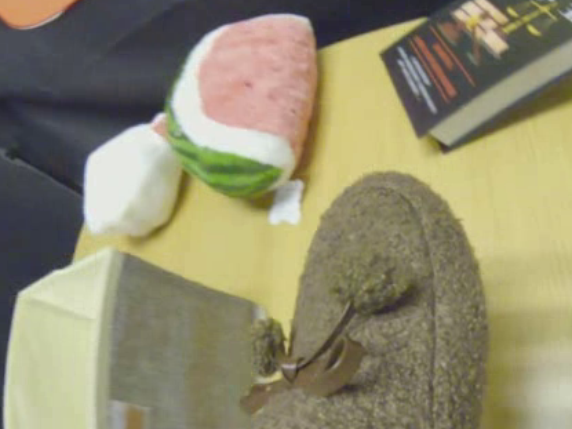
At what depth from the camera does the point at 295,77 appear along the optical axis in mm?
472

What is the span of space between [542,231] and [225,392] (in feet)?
0.938

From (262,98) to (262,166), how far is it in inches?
3.34

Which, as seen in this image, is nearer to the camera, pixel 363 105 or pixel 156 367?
pixel 156 367

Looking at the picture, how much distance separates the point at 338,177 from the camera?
43.6 cm

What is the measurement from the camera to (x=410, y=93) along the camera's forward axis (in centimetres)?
39.9

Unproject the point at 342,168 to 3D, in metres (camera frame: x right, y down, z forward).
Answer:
(0.054, -0.051, 0.441)

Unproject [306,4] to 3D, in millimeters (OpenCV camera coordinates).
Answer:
(-9, -396, 658)

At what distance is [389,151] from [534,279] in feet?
0.685

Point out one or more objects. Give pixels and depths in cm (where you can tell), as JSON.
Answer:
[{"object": "watermelon plush", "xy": [243, 108], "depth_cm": 42.2}, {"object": "cream panel", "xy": [57, 418]}, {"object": "dark book", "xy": [518, 39], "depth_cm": 31.6}, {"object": "white plush", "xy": [130, 181], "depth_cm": 52.6}, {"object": "brown fuzzy slipper", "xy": [394, 322]}]

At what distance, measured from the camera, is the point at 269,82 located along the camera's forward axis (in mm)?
446

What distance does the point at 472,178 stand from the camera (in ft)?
1.142

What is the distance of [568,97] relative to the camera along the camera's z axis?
1.129ft

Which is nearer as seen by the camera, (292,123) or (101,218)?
(292,123)

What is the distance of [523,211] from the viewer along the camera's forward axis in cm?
30.2

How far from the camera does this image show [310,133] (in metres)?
0.509

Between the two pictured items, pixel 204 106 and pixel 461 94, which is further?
pixel 204 106

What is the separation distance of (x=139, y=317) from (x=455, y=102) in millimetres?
305
